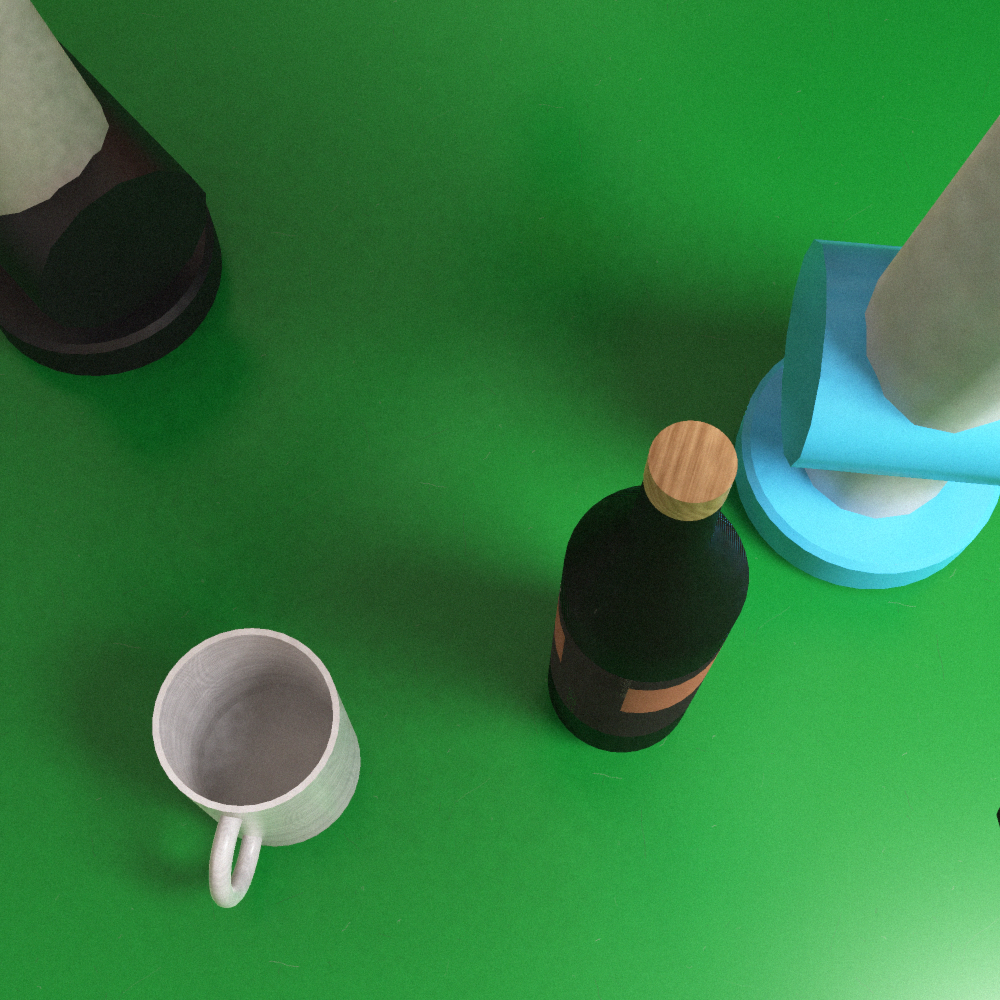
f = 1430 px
The distance from the bottle at (648, 594) to the mug at (255, 746) is 0.284m.
From where the picture was taken, the surface at (794, 326) is about 0.710m away.
Between the bottle at (648, 594) and the mug at (255, 746), the one that lies farther from the camera is the mug.
The real-world distance between the surface at (691, 480) and the surface at (760, 459) is approximately 0.302m.
From the lens, the surface at (715, 952) is about 0.708m away.
Looking through the camera, the surface at (150, 205) is about 0.728m away.
The camera sees the surface at (141, 715) at a depth of 0.750m.
The estimated depth of the surface at (760, 459) from the camera is 0.766m.
